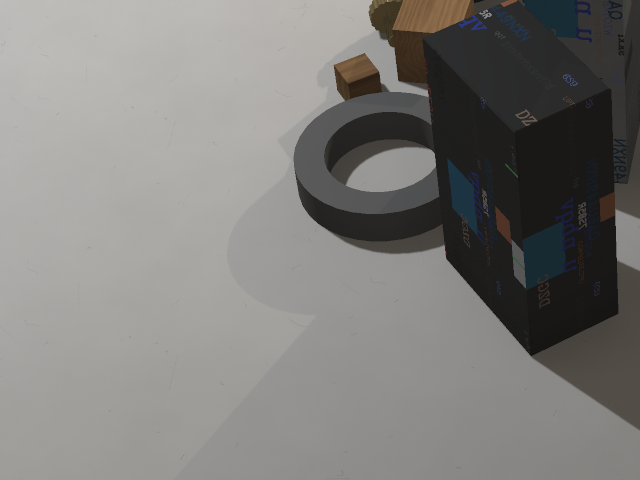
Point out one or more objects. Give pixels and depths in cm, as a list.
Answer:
- box (524,173): 119.4 cm

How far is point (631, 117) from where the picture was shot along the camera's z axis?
137.9 cm

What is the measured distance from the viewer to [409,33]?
1.454 m

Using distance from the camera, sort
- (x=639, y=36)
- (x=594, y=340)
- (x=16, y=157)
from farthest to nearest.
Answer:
(x=16, y=157) > (x=639, y=36) > (x=594, y=340)

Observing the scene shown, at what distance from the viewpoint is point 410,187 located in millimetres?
1376

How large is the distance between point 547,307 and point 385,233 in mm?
142

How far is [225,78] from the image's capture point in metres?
1.511

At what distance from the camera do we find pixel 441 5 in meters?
1.468

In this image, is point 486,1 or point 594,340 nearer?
point 594,340

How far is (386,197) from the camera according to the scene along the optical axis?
1372 millimetres

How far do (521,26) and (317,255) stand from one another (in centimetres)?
22.4

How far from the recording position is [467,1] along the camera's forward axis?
57.80 inches

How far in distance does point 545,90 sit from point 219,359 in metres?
0.271

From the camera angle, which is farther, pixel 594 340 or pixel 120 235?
pixel 120 235

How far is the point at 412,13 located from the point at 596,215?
276 mm

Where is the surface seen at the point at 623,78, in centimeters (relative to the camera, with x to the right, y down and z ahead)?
(18.3, -9.8, 132.8)

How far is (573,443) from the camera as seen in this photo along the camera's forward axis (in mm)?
1244

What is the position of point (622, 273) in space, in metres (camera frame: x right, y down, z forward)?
(0.184, 0.020, 1.334)
